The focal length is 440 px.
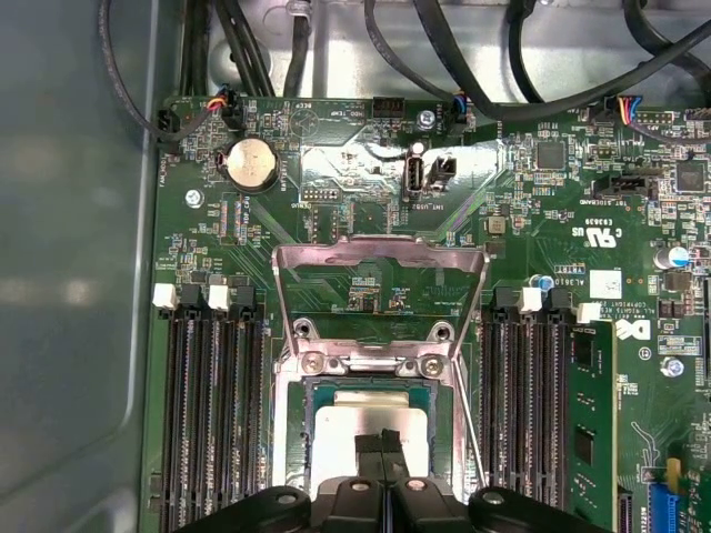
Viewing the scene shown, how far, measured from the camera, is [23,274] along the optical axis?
0.114 metres

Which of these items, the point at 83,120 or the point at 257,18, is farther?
the point at 257,18

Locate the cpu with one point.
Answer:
[348, 420]

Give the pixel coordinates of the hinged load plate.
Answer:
(378,261)

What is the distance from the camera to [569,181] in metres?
0.180

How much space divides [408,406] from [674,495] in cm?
10.4

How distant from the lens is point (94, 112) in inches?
5.64

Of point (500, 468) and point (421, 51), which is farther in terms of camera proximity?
point (421, 51)

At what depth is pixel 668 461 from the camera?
167 millimetres

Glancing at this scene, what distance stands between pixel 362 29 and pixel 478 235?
0.108 meters

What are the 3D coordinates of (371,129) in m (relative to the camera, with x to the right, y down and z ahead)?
(0.008, -0.059, 0.182)

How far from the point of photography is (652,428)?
17.4cm

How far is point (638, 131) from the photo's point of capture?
0.596 ft

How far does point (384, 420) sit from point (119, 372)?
100mm

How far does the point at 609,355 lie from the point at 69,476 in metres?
0.177

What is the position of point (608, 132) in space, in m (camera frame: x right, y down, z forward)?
(0.106, -0.058, 0.182)

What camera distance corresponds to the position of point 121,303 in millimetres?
162

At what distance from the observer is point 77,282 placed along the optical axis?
136 mm

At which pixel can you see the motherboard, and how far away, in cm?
(533, 199), 18.0 cm

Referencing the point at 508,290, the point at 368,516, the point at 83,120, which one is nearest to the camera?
the point at 368,516
